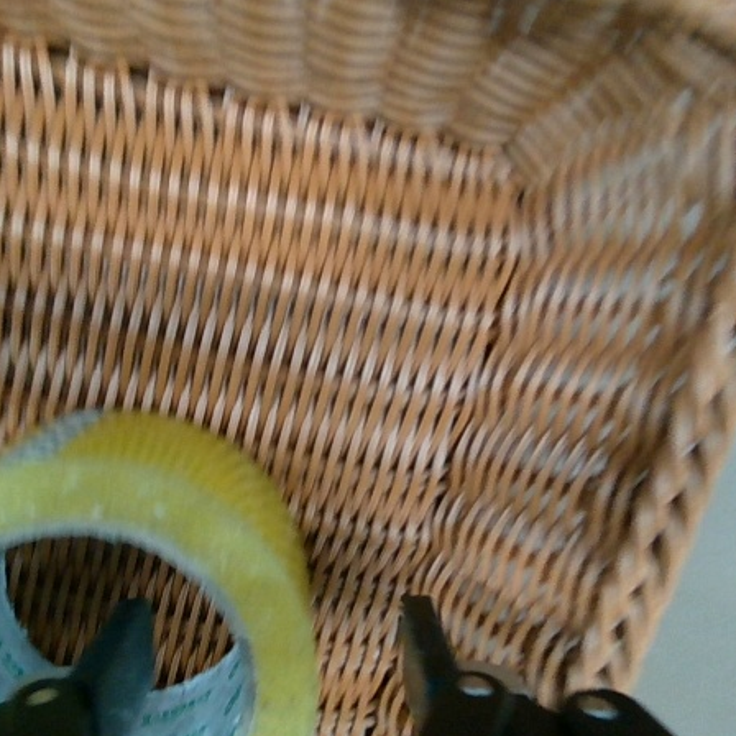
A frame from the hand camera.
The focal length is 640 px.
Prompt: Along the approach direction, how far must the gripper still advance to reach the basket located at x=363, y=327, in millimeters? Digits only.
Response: 25

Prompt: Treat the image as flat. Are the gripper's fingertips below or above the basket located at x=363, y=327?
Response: below

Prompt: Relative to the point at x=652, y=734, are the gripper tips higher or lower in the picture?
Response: higher

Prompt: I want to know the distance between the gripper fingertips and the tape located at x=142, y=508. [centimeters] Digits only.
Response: 5.4

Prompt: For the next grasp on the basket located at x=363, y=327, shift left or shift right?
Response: right

